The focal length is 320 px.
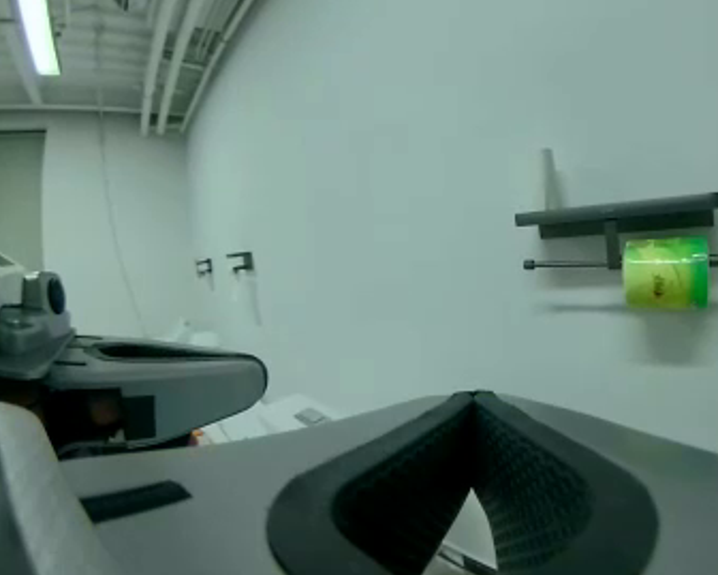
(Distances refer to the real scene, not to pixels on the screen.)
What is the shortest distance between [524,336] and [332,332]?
0.734m

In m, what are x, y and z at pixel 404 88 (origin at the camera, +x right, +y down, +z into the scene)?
(0.086, -0.478, 0.695)

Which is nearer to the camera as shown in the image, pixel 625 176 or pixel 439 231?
pixel 625 176

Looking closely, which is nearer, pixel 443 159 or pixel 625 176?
pixel 625 176

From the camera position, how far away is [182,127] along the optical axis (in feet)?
10.925

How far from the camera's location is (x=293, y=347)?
150.1 centimetres

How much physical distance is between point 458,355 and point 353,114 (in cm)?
72.0

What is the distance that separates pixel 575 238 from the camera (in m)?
0.440

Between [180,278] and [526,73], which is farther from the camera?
[180,278]

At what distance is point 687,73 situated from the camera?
0.228 metres

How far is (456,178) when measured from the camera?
62.1cm

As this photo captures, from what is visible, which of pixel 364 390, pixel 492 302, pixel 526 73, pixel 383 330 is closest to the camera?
pixel 526 73

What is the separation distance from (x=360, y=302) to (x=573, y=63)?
0.820 meters

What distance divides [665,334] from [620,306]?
0.085 meters

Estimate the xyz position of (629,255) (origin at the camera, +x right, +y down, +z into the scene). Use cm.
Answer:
(32.4, -2.8, 30.1)

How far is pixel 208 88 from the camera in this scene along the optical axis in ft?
8.136

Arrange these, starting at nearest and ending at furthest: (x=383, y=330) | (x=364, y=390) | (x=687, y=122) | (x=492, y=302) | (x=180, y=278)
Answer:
(x=687, y=122) → (x=492, y=302) → (x=383, y=330) → (x=364, y=390) → (x=180, y=278)

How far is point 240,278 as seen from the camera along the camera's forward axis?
2014 millimetres

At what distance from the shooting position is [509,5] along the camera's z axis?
1.405ft

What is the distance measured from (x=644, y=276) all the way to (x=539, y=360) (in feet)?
0.985

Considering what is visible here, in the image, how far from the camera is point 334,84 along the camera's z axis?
0.946m

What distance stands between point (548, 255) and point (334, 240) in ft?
2.296

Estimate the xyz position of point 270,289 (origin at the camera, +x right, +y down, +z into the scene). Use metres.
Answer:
(-0.418, 0.014, 1.609)
